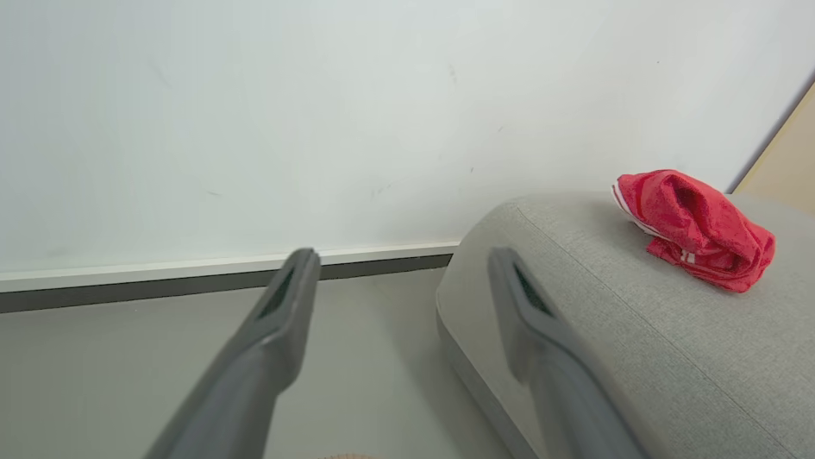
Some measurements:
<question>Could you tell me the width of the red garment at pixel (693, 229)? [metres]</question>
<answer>Side to side, the width of the red garment at pixel (693, 229) is about 0.098 m.</answer>
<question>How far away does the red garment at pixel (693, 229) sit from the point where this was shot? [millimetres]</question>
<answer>The red garment at pixel (693, 229) has a depth from the camera of 459 mm.</answer>
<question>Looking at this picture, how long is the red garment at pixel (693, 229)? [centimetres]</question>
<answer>End to end, the red garment at pixel (693, 229) spans about 18.4 cm.</answer>
